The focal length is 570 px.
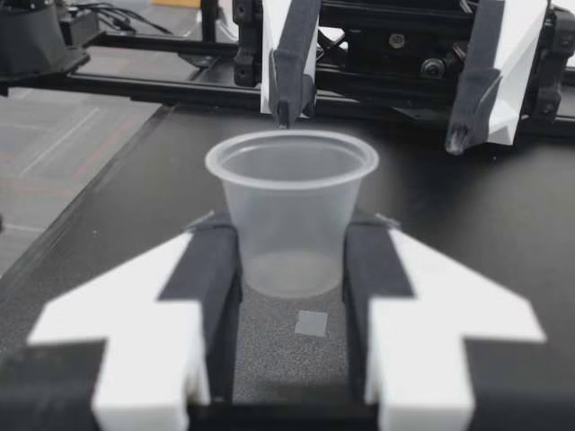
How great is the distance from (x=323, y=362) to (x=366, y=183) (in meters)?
0.239

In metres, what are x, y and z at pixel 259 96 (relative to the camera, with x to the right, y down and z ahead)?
(-0.030, -0.152, 0.683)

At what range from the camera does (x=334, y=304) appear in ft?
1.273

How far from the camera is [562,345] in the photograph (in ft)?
1.189

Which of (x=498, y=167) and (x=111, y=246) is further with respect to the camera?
(x=498, y=167)

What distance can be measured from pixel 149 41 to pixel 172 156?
1.214 ft

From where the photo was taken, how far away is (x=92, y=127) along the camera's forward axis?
2.393 metres

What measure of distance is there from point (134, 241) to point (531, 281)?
0.983 ft

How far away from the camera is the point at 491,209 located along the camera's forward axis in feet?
1.656

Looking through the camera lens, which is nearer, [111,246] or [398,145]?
[111,246]

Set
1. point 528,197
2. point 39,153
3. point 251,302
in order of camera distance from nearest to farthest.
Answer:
point 251,302 < point 528,197 < point 39,153

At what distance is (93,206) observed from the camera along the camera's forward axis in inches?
19.33

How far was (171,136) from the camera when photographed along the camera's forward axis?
0.620 m

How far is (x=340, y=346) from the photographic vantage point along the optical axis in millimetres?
354

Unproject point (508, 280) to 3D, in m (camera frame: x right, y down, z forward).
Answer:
(0.163, 0.042, 0.417)

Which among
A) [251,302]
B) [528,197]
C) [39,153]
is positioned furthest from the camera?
[39,153]

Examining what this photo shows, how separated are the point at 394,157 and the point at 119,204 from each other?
10.98 inches

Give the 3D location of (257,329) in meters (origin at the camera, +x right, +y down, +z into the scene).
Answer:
(-0.017, 0.067, 0.364)

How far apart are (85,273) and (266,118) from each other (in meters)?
0.328

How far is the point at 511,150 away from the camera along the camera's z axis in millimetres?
611

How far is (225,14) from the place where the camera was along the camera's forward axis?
2.773ft

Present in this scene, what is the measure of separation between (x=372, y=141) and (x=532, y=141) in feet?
0.587

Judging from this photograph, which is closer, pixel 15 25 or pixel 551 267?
pixel 551 267
